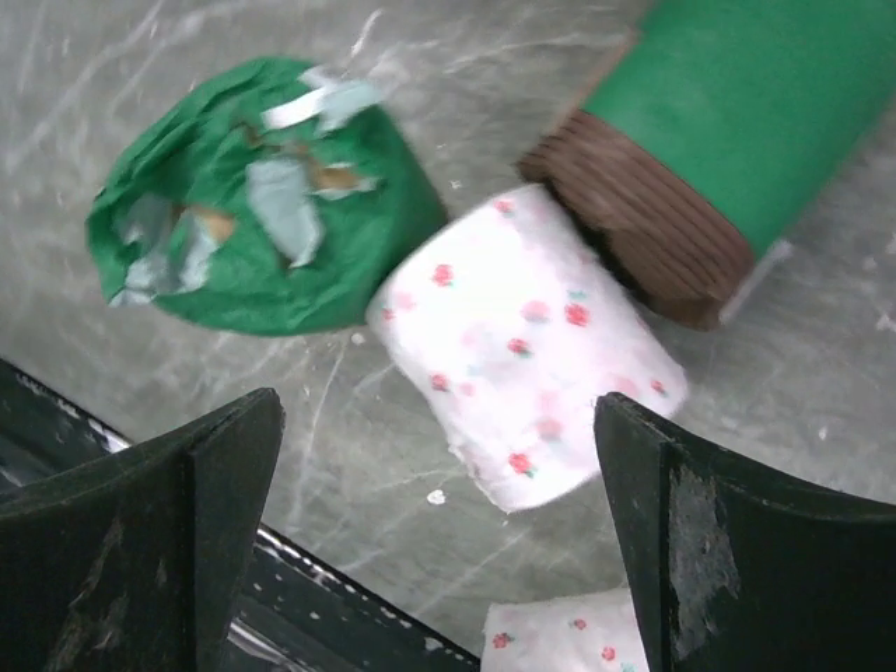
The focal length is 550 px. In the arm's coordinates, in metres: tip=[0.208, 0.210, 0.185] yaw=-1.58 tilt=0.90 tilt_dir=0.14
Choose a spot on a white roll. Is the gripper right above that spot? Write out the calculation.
White roll: at (506, 321)
Going straight down, the gripper lands at: (484, 374)
Gap right in the picture ≈ 0.009 m
Gap up in the picture ≈ 0.022 m
Picture right, in the arm's axes = (cos(yaw), sin(yaw)) = (cos(-1.58), sin(-1.58)) = (-0.009, -1.000)
Picture up, in the arm's axes = (-sin(yaw), cos(yaw)) = (1.000, -0.009)
Move = gap right × picture right + gap up × picture up = 0.009 × (-0.009, -1.000) + 0.022 × (1.000, -0.009) = (0.022, -0.009) m
Target = tip + move = (0.208, 0.210) + (0.022, -0.009) = (0.230, 0.201) m
Length of the move = √(0.022² + (-0.009)²) = 0.024 m
Lined up (within 0.02 m)? 0.024 ≥ 0.02, so no
